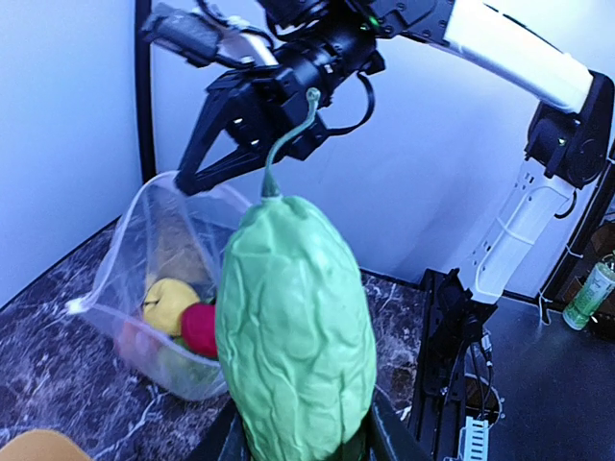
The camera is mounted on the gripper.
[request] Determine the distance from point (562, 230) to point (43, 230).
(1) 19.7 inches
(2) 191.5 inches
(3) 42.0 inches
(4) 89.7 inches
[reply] (3) 42.0 inches
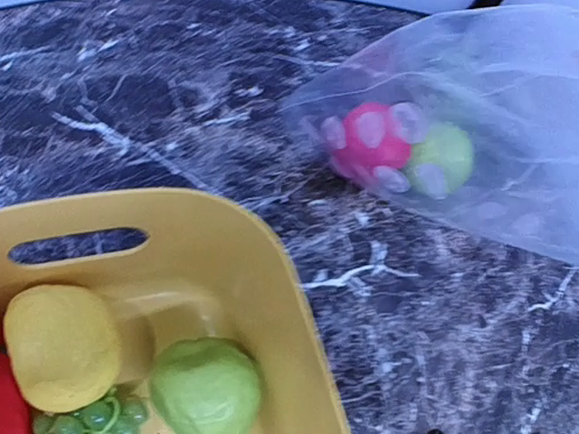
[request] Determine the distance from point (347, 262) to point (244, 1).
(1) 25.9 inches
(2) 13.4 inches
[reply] (2) 13.4 inches
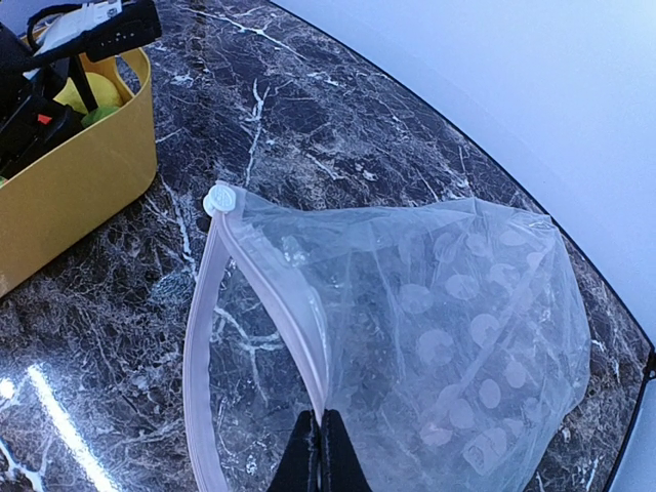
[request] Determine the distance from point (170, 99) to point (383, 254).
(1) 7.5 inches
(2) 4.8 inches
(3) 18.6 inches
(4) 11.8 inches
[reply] (4) 11.8 inches
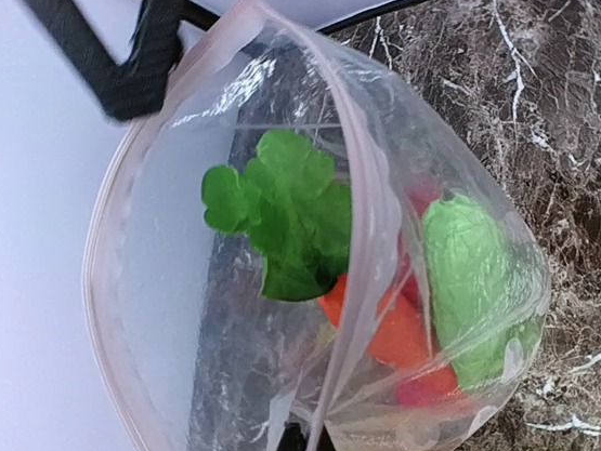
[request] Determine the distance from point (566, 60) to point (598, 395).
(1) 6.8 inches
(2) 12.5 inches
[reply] (2) 12.5 inches
